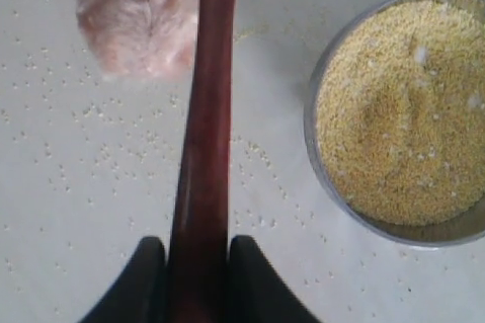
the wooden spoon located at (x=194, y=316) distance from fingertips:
0.016 metres
